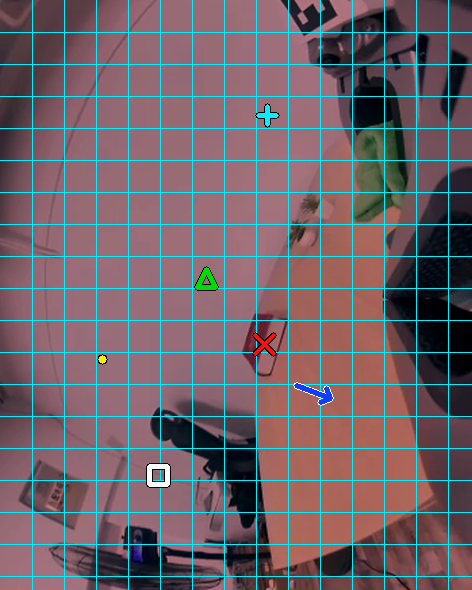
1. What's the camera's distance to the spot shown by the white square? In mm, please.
1611 millimetres
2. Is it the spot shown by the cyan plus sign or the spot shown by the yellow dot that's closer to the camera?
the spot shown by the cyan plus sign
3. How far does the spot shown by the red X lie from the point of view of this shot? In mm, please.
564 millimetres
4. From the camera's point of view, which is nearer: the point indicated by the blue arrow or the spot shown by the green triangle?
the point indicated by the blue arrow
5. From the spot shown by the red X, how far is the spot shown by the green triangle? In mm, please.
697 millimetres
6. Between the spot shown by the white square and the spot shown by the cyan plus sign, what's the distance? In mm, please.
2925 millimetres
